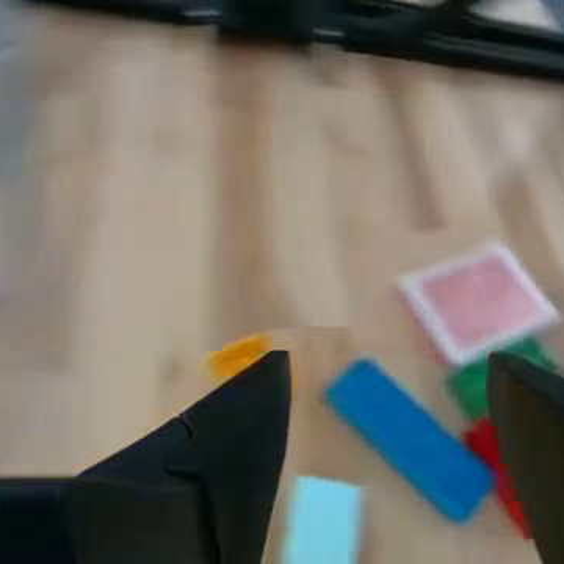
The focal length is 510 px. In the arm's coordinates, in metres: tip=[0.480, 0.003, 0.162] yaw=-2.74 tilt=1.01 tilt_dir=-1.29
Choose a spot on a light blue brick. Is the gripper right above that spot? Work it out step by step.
Light blue brick: pixel (320, 517)
Where the gripper would land: (311, 530)
Gap right in the image ≈ 0.003 m
Gap up in the image ≈ 0.005 m
Image right, in the arm's axes = (cos(yaw), sin(yaw)) = (cos(-2.74), sin(-2.74)) = (-0.920, -0.391)
Image up, in the arm's axes = (-sin(yaw), cos(yaw)) = (0.391, -0.920)
Move = gap right · image right + gap up · image up = 0.003 · (-0.920, -0.391) + 0.005 · (0.391, -0.920) = (-0.001, -0.006) m
New position = tip + move = (0.480, 0.003) + (-0.001, -0.006) = (0.479, -0.003) m
Length of the move = √((-0.001)² + (-0.006)²) = 0.006 m
Lined up (within 0.02 m)? 0.006 < 0.02, so yes
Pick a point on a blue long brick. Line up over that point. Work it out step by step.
Blue long brick: pixel (409, 439)
Where the gripper would land: (311, 530)
Gap right in the image ≈ 0.051 m
Gap up in the image ≈ 0.048 m
Image right, in the arm's axes = (cos(yaw), sin(yaw)) = (cos(-2.74), sin(-2.74)) = (-0.920, -0.391)
Image up, in the arm's axes = (-sin(yaw), cos(yaw)) = (0.391, -0.920)
Move = gap right · image right + gap up · image up = 0.051 · (-0.920, -0.391) + 0.048 · (0.391, -0.920) = (-0.028, -0.064) m
New position = tip + move = (0.480, 0.003) + (-0.028, -0.064) = (0.452, -0.061) m
Length of the move = √((-0.028)² + (-0.064)²) = 0.070 m
Already lined up (within 0.02 m)? 0.070 ≥ 0.02, so no
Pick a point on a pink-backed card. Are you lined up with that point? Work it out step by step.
Pink-backed card: pixel (477, 298)
Where the gripper would land: (311, 530)
Gap right in the image ≈ 0.099 m
Gap up in the image ≈ 0.141 m
Image right, in the arm's axes = (cos(yaw), sin(yaw)) = (cos(-2.74), sin(-2.74)) = (-0.920, -0.391)
Image up, in the arm's axes = (-sin(yaw), cos(yaw)) = (0.391, -0.920)
Move = gap right · image right + gap up · image up = 0.099 · (-0.920, -0.391) + 0.141 · (0.391, -0.920) = (-0.036, -0.168) m
New position = tip + move = (0.480, 0.003) + (-0.036, -0.168) = (0.444, -0.165) m
Length of the move = √((-0.036)² + (-0.168)²) = 0.172 m
Lined up (within 0.02 m)? 0.172 ≥ 0.02, so no
